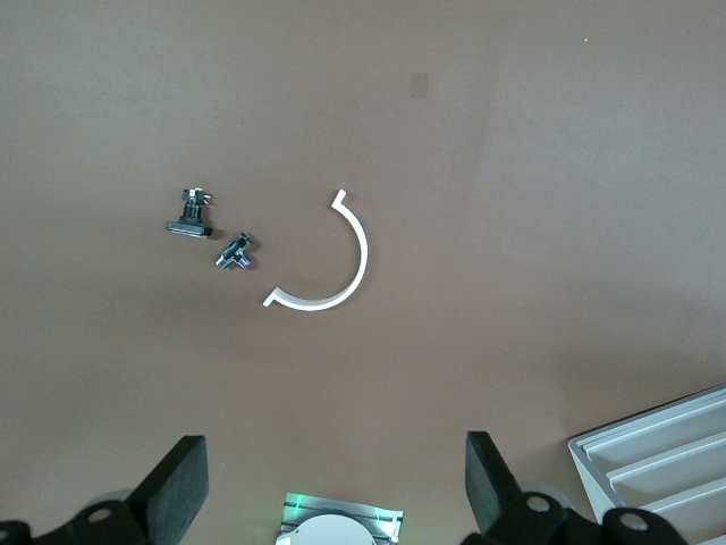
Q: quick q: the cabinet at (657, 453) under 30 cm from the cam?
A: No
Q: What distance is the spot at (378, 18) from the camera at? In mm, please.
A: ~543 mm
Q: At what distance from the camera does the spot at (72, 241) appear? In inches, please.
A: ~24.4 in
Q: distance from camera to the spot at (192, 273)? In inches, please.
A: ~24.7 in
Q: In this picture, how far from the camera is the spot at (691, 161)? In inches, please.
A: ~22.5 in
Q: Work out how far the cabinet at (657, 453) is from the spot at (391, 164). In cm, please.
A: ~54.9 cm
